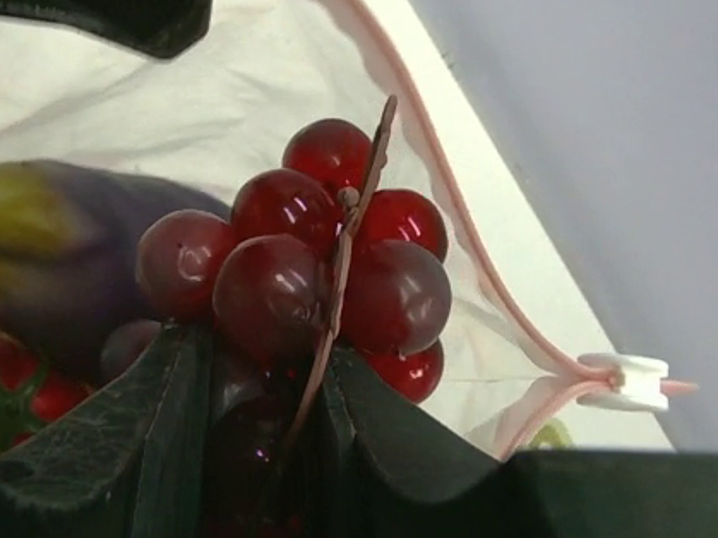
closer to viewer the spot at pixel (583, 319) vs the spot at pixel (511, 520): The spot at pixel (511, 520).
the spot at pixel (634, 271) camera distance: 28.9 inches.
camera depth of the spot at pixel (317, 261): 4.9 inches.
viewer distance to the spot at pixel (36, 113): 16.1 inches.
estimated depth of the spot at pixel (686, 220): 26.8 inches.
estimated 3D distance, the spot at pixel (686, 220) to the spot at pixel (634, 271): 2.9 inches.
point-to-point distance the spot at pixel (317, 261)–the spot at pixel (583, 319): 24.8 inches.
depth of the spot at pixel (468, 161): 26.6 inches.
